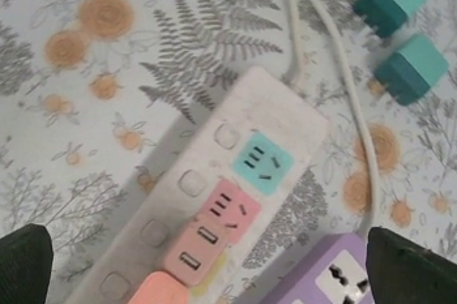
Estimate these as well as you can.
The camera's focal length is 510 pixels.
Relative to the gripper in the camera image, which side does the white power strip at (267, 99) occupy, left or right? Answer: right
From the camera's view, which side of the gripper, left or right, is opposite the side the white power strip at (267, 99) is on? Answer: left
